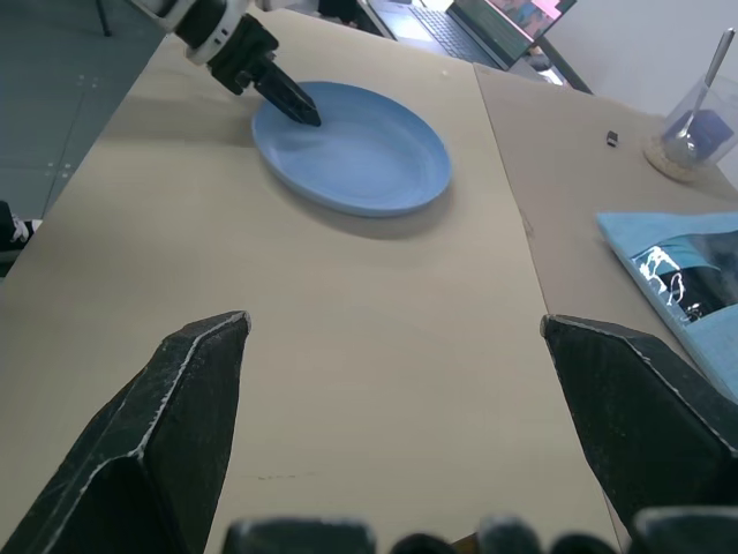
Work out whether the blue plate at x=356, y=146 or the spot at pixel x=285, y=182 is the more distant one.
blue plate at x=356, y=146
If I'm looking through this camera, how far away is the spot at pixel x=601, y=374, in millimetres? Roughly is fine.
81
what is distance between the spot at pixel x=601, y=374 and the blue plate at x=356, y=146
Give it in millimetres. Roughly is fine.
409
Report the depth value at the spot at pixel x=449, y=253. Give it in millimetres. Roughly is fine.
403
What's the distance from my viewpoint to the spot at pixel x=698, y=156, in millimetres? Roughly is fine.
604
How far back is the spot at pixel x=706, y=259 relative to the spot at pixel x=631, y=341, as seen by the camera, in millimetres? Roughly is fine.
353
